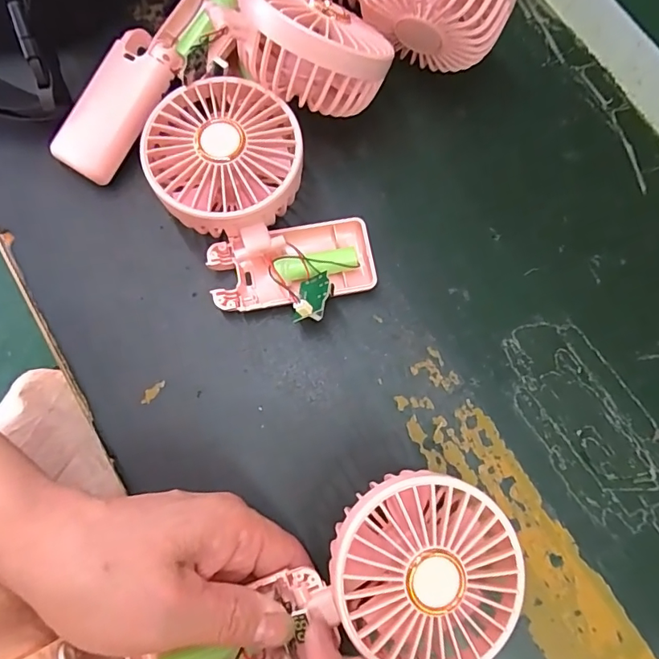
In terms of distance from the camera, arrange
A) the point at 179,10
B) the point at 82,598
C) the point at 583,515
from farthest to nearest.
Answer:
1. the point at 179,10
2. the point at 583,515
3. the point at 82,598

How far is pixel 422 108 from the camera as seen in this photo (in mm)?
321

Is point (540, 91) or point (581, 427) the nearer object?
point (581, 427)

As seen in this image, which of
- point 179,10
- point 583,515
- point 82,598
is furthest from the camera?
point 179,10

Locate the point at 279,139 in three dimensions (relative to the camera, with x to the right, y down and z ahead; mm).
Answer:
(-28, -105, 269)

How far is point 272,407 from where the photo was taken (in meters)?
0.279

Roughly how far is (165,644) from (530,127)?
346mm

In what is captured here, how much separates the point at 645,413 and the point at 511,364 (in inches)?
3.18

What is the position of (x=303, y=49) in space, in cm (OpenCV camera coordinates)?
(-1.3, -14.1, 24.4)

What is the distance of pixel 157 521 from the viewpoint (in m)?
0.205

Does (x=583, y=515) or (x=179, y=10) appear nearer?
(x=583, y=515)

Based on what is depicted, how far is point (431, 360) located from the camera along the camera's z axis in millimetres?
286

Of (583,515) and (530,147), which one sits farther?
(530,147)

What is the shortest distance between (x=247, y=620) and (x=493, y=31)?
32.9 centimetres

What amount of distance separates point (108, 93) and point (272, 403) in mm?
211

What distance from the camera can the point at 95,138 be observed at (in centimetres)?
29.3

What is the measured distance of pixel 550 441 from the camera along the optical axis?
0.907 ft

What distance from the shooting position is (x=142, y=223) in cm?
30.1

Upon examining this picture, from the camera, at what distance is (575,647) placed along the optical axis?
25.2 centimetres

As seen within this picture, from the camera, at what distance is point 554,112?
32.0 centimetres

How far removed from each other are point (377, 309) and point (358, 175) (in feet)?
0.287

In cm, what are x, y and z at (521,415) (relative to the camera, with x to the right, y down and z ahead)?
(11.1, 4.9, 28.0)
